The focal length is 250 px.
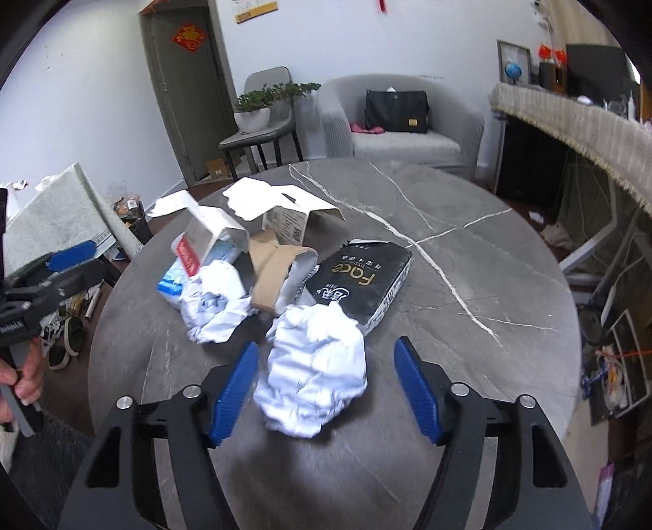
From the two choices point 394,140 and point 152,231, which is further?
point 152,231

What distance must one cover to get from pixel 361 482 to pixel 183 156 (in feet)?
8.710

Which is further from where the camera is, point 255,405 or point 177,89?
point 177,89

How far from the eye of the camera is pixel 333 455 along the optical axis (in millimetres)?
100

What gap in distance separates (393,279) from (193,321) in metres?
0.127

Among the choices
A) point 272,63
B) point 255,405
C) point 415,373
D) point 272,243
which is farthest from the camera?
point 272,63

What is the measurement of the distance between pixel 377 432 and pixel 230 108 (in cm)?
299.5

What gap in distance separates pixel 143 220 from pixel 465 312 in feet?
5.767

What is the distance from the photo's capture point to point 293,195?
21.6 cm

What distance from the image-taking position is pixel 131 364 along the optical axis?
15.1 cm

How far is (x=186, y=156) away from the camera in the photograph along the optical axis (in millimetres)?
1976

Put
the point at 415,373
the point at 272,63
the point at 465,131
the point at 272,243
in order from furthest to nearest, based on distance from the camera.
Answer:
the point at 272,63, the point at 465,131, the point at 272,243, the point at 415,373

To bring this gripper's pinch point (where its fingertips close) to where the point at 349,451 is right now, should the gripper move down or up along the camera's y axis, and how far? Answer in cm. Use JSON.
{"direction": "down", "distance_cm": 5.1}

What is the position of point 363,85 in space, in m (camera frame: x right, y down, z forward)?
(0.203, -1.003, 1.038)

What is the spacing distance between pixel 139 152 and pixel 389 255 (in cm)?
235.9

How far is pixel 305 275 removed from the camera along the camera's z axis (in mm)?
171

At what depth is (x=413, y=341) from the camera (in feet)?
0.458

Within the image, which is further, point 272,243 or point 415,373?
point 272,243

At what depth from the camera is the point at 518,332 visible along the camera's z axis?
12.5 cm

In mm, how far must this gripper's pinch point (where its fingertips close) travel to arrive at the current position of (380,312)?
36

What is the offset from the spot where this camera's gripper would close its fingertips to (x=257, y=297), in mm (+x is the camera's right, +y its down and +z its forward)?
(-42, -23, 16)

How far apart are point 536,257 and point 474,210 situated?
88mm

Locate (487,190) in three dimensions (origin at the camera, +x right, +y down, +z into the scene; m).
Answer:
(1.006, -0.523, 1.248)

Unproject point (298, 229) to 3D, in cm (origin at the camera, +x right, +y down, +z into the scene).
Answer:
(-2.2, -3.6, 20.0)

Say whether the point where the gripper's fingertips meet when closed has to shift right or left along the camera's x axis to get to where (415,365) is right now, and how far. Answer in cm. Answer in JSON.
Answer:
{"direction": "right", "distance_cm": 3.4}

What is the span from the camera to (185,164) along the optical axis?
2.020 m

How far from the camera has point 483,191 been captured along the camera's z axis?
0.256m
